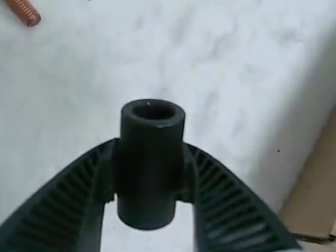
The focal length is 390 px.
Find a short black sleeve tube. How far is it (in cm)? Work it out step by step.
Position in the image: (151, 172)
Endpoints: (146, 230), (152, 99)
Span in the image = sqrt((152 - 146)^2 + (230 - 99)^2) = 131 px
True span: about 4.2 cm
Depth = focal length * true span / span in the image = 390 * 4.2 / 131 = 12.5 cm
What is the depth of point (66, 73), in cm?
20.6
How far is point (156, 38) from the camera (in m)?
0.22
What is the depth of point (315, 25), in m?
0.24
